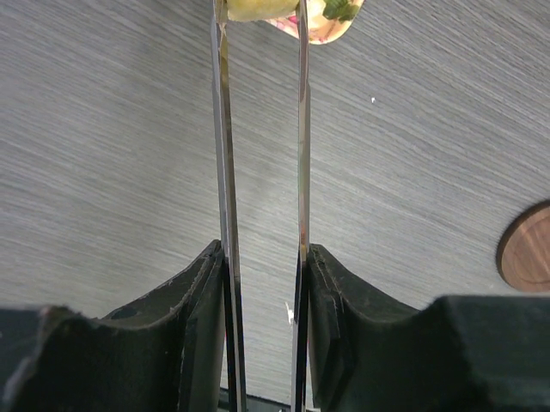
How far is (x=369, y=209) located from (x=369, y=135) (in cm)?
5.9

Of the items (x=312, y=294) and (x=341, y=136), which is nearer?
(x=312, y=294)

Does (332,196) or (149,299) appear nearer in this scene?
(149,299)

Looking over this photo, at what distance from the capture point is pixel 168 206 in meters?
0.250

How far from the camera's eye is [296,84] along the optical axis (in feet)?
0.751

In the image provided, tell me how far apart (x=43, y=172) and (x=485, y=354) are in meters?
0.273

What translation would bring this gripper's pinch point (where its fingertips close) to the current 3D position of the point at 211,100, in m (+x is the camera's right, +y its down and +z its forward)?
(-0.040, -0.090, 0.078)

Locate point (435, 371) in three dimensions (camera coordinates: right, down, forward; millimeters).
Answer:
(19, 19, 39)

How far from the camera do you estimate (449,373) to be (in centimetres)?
3.6

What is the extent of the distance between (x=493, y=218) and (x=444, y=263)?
0.181 feet

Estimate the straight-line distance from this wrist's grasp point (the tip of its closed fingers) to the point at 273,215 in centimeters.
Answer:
11.3

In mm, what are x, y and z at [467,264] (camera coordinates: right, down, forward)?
(170, 50, 296)

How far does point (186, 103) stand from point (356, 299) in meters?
0.189

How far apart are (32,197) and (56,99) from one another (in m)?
0.073

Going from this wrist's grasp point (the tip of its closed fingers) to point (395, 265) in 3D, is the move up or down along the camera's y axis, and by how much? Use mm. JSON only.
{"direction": "down", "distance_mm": 31}

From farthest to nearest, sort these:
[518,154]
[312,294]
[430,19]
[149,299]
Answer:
1. [518,154]
2. [430,19]
3. [312,294]
4. [149,299]

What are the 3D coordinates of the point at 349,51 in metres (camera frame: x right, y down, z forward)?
(0.049, -0.105, 0.225)

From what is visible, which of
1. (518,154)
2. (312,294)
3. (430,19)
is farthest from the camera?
(518,154)

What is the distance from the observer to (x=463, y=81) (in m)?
0.239

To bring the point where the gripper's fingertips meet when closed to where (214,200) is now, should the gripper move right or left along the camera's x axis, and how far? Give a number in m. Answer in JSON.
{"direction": "left", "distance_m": 0.042}

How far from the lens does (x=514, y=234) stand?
0.926 ft

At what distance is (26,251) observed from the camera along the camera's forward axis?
25.1 cm

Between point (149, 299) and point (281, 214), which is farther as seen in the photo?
point (281, 214)

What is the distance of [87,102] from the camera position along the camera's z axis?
0.219 meters

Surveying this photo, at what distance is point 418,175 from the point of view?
261mm

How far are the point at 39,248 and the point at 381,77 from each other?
0.916ft

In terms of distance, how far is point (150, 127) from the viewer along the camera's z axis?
0.751ft
